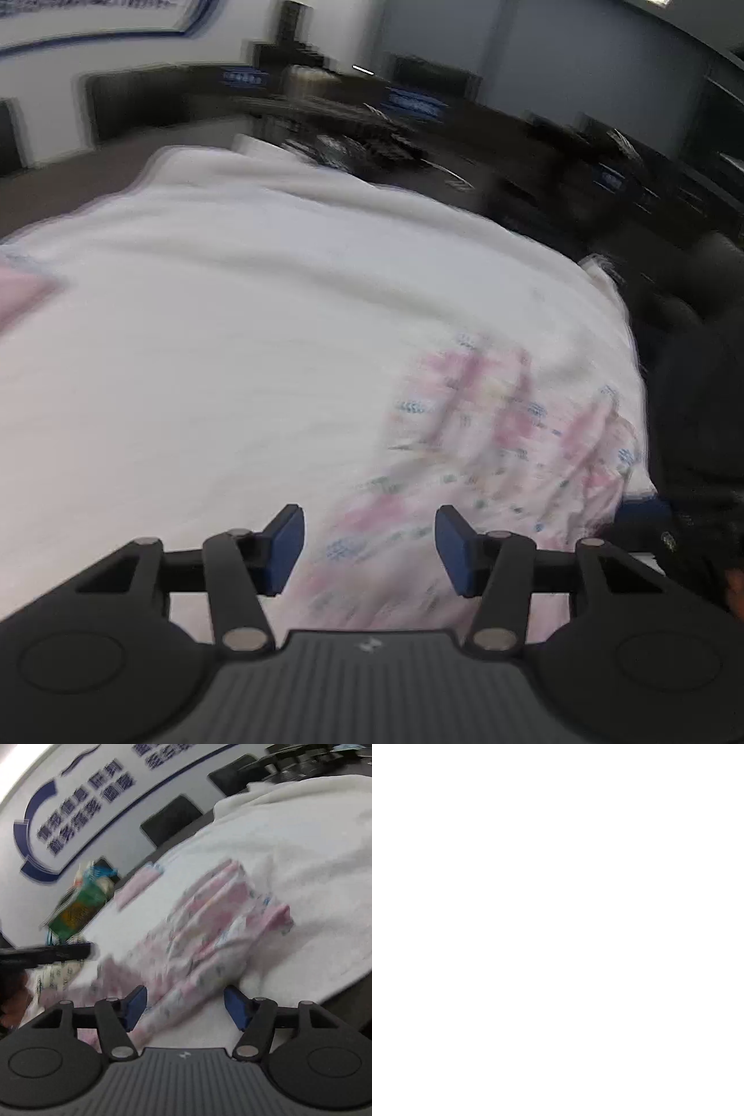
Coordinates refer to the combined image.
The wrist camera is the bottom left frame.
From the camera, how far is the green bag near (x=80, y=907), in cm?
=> around 80.1cm
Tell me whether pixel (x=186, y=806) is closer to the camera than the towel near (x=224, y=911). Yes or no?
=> no
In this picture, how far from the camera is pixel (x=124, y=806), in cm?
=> around 232.8cm
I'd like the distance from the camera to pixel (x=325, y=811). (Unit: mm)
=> around 267mm
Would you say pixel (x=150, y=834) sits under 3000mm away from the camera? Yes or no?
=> yes
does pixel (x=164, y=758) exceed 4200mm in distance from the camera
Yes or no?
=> no
